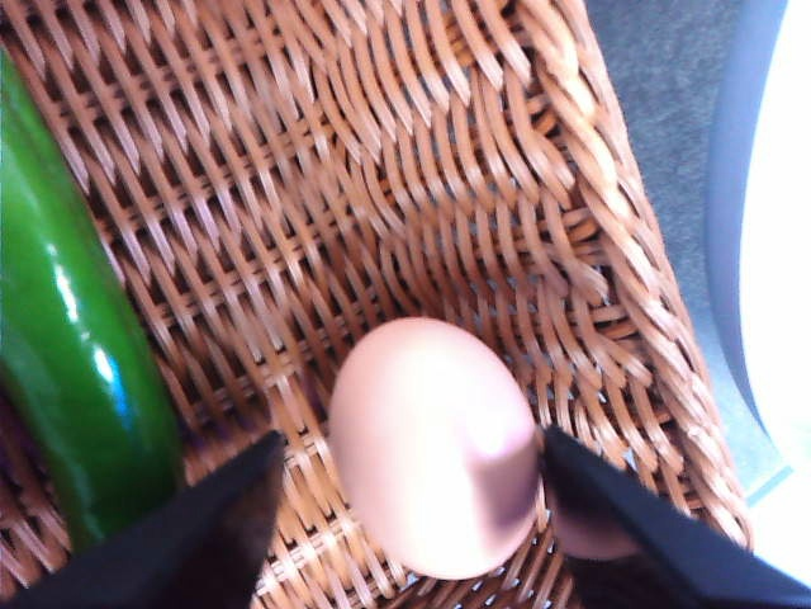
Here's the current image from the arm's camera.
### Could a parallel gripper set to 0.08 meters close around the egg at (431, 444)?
Yes.

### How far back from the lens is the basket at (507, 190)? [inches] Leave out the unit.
4.6

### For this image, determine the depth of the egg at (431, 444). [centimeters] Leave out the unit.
11.2

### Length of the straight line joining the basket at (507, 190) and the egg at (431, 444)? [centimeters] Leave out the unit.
5.3

